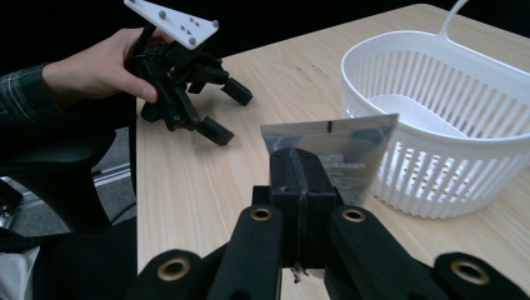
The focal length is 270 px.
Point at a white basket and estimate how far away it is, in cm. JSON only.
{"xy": [456, 94], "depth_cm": 24.9}
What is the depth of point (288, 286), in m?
0.210
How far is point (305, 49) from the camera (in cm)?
48.1
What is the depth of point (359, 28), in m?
0.515
